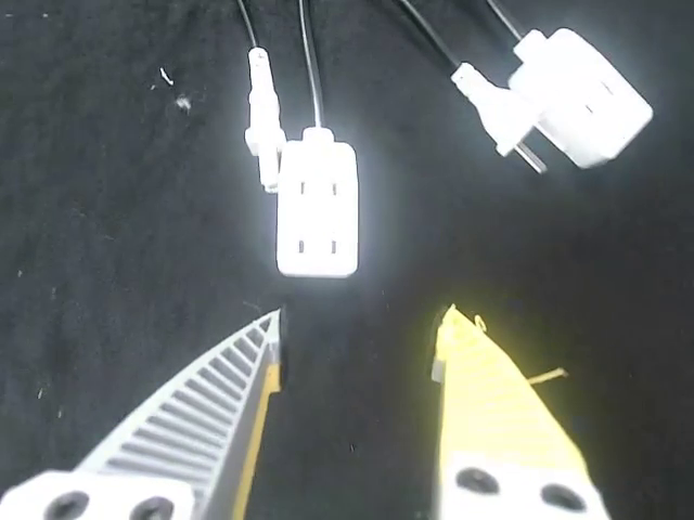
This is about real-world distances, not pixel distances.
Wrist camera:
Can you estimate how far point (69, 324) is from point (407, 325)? 12.9 centimetres.
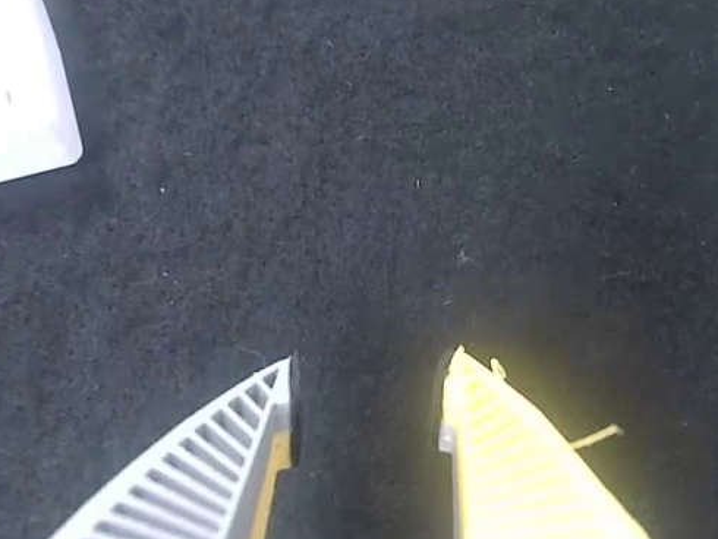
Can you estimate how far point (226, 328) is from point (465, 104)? 8.4 centimetres.
